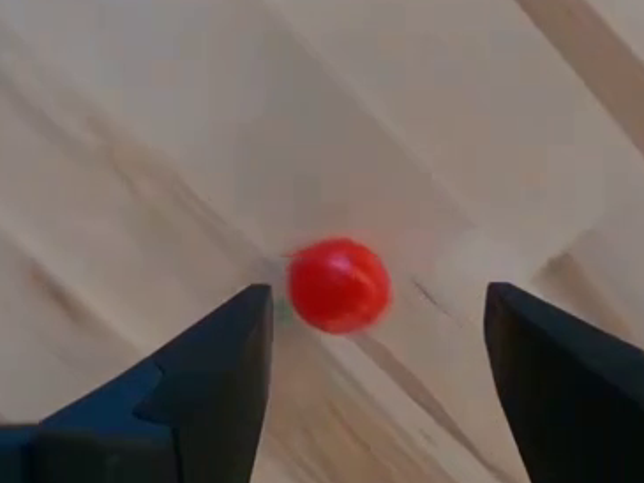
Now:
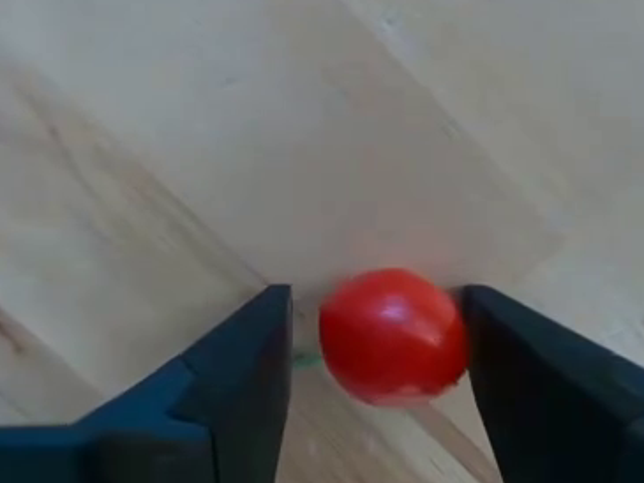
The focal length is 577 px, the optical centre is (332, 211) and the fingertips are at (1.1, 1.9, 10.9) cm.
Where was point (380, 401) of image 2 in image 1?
[332, 329]
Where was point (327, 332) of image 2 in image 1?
[293, 282]
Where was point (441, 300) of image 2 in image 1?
[376, 261]
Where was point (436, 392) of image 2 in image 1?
[372, 323]
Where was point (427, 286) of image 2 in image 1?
[366, 250]
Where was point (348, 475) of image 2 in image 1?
[324, 404]
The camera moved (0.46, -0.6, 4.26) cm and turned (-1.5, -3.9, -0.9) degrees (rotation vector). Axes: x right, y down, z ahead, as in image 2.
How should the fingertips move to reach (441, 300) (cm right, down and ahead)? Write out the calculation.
Same point in image 1: (376, 261)
Lens distortion: small
Corrected for the turn = (376, 261) rotated by (1.5, 3.9, 0.9) degrees = (415, 247)
Shift in y = 247 - 300 = -53 px
Pixels from centre = 247 - 211 = 36 px
Depth = (focal length × move down - pixels from centre × move ahead) / shift = (577 × (-0.6) - 36 × 4.26) / (-53) = (-346.2 - 153.36) / (-53) = -499.56 / (-53) = 9.4 cm
Right of the camera = (x - centre x) × depth / focal length = (441 - 332) × 9.4 / 577 = 1.8 cm
Down from the camera = (y - centre y) × depth / focal length = (300 - 211) × 9.4 / 577 = 1.4 cm
From the fingertips = (right, down, depth) - fingertips = (1.8, 1.4, 9.4) - (1.1, 1.9, 10.9) = (0.7, -0.5, -1.5) cm
Between the fingers? yes
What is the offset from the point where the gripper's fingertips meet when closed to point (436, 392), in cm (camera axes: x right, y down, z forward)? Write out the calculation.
Same point in image 1: (372, 323)
Lens distortion: small
Corrected for the turn = (372, 323) rotated by (1.5, 3.9, 0.9) degrees = (410, 309)
Shift in y = 309 - 392 = -83 px
Pixels from centre = 309 - 211 = 98 px
Depth = (focal length × move down - pixels from centre × move ahead) / shift = (577 × (-0.6) - 98 × 4.26) / (-83) = (-346.2 - 417.48) / (-83) = -763.68 / (-83) = 9.2 cm
Right of the camera = (x - centre x) × depth / focal length = (436 - 332) × 9.2 / 577 = 1.7 cm
Down from the camera = (y - centre y) × depth / focal length = (392 - 211) × 9.2 / 577 = 2.9 cm
From the fingertips = (right, down, depth) - fingertips = (1.7, 2.9, 9.2) - (1.1, 1.9, 10.9) = (0.6, 1.0, -1.7) cm
Between the fingers? yes
